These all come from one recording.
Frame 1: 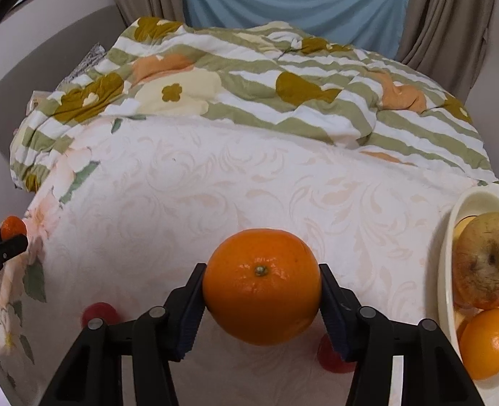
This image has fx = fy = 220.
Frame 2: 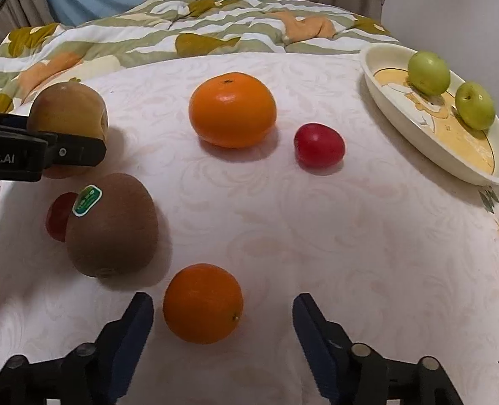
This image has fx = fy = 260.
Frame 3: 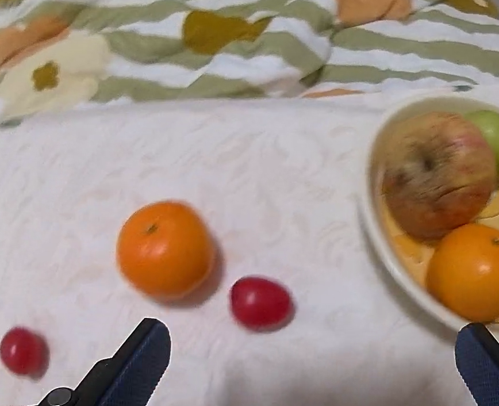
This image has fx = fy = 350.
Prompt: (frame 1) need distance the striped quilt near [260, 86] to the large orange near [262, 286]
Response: 573 mm.

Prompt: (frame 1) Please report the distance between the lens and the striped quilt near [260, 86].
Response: 537 mm.

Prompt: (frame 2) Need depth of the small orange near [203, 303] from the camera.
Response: 97 mm.

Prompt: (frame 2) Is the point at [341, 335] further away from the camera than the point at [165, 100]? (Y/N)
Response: N.

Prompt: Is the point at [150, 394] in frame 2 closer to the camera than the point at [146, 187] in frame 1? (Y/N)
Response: Y.

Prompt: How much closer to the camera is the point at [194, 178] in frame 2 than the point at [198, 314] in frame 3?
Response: 37 mm.

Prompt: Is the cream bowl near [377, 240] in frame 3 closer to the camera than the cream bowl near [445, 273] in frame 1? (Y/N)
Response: N.

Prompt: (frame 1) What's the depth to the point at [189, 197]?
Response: 180 mm.

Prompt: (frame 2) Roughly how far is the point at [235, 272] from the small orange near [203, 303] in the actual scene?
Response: 40 mm.

